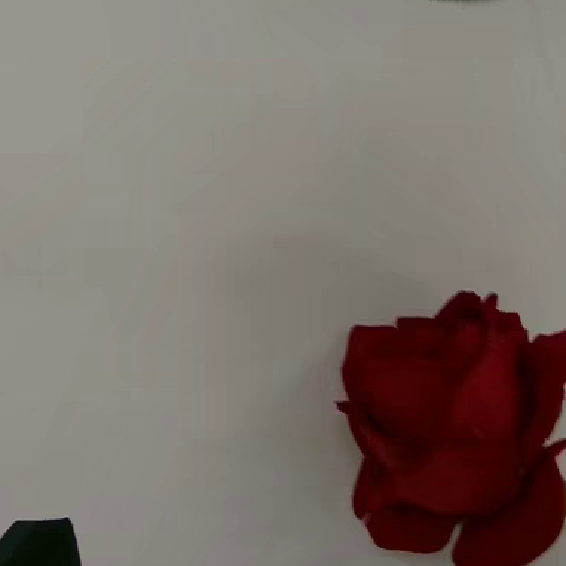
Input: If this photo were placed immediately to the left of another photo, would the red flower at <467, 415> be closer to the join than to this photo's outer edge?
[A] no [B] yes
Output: [B] yes
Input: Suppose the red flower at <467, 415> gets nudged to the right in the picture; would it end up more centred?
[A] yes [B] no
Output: [B] no
